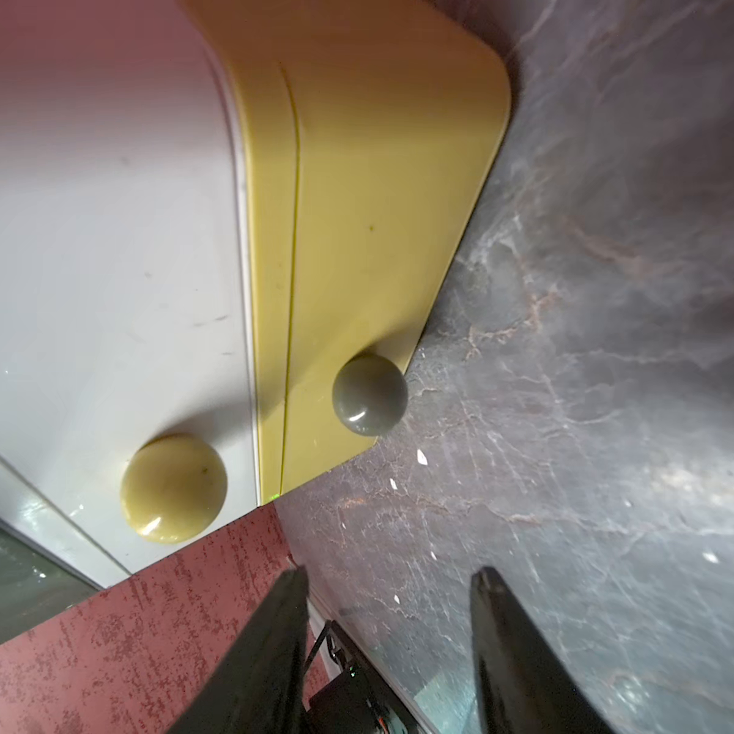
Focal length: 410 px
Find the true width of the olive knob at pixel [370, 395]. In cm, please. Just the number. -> 2.7
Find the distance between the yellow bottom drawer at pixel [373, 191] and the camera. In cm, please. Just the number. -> 9.7
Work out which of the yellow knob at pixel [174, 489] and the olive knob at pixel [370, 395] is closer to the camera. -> yellow knob
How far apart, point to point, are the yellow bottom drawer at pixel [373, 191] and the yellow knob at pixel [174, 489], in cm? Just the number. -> 8.9
